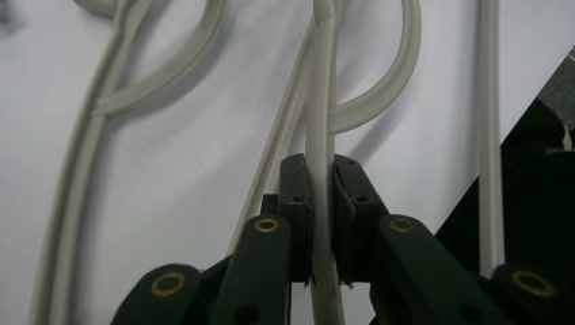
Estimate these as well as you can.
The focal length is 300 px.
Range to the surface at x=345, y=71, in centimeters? I'd estimate 15.7 centimeters.
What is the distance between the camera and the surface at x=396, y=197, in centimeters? It's roughly 13.8 centimeters from the lens.
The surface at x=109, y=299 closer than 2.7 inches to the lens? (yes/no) No
